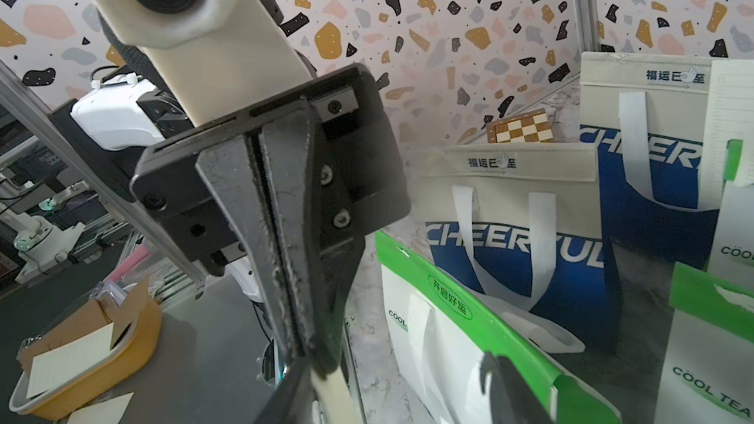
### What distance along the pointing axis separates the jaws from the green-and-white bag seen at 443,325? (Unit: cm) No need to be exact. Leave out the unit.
17

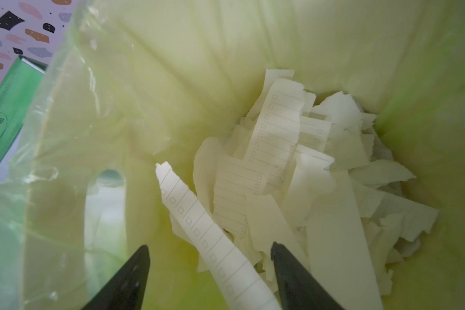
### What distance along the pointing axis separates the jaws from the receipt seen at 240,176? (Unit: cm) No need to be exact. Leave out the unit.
10

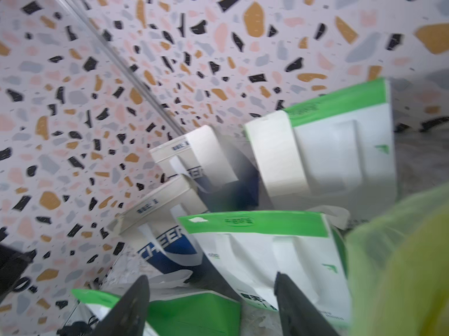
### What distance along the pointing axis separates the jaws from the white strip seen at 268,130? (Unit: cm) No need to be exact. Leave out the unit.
26

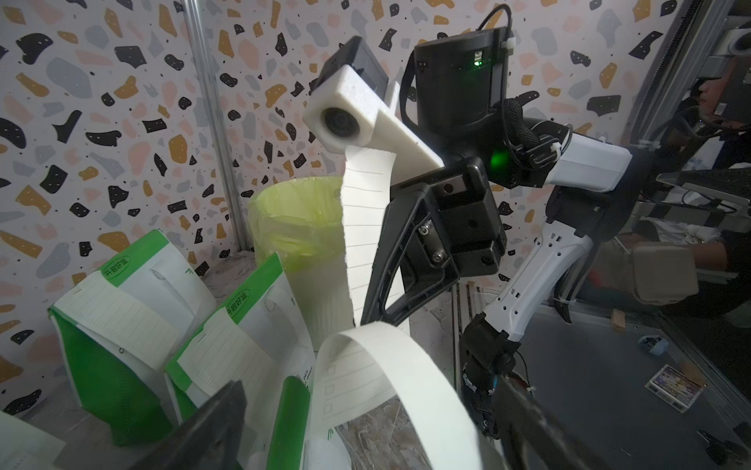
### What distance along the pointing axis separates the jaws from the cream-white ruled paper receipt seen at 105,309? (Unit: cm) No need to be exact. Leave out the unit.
21

